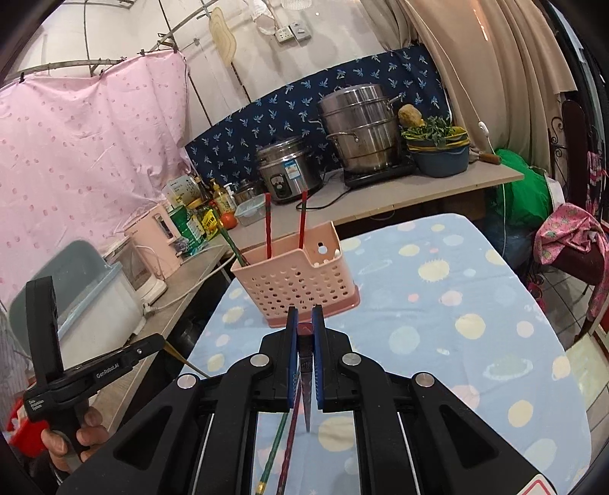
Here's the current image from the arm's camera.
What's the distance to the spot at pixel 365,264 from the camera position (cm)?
About 49.7 centimetres
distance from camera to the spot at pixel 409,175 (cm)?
About 77.7 centimetres
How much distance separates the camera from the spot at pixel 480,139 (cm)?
About 77.4 centimetres
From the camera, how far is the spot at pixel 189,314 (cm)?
About 71.7 centimetres
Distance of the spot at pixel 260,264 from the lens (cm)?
About 36.9 centimetres
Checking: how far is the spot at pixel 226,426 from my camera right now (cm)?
About 4.7 centimetres
